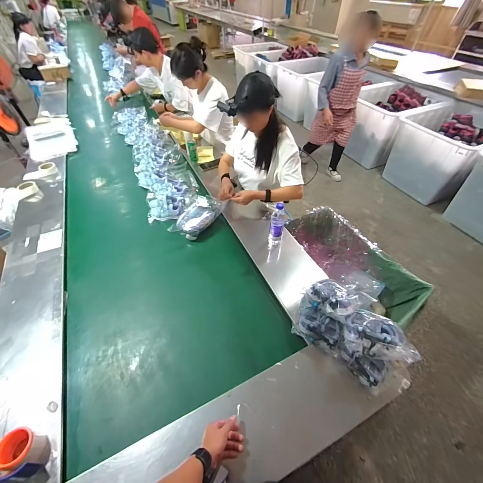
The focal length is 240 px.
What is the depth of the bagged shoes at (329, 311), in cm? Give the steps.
Endpoints: (338, 284), (309, 344)
Real span ≈ 24.2 cm
Span in pixels = √((338 - 309)² + (344 - 284)²) = 67 px
Depth = focal length × real span / span in pixels = 240 × 24.2 / 67 = 86.7 cm
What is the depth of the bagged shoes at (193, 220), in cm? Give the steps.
Endpoints: (219, 200), (186, 238)
Real span ≈ 27.4 cm
Span in pixels = √((219 - 186)² + (238 - 200)²) = 50 px
Depth = focal length × real span / span in pixels = 240 × 27.4 / 50 = 131.5 cm
